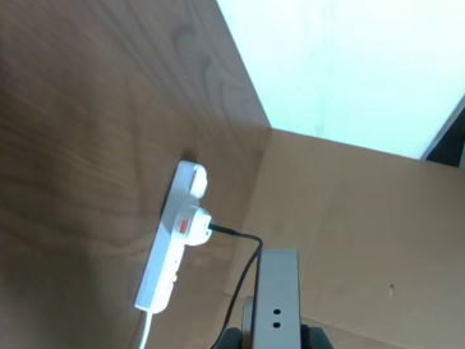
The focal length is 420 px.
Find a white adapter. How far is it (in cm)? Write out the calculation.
Location: (184, 229)
Edges: (158, 312), (203, 168)
Size in the image = √((203 − 158)² + (312 − 168)²) = 151 px
True size ≈ 20.5 cm
Distance = focal length × true size ÷ size in the image = 420 × 20.5 ÷ 151 = 57.0 cm
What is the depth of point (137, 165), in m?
0.462
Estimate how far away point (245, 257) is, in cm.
94.9
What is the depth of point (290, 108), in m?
0.857
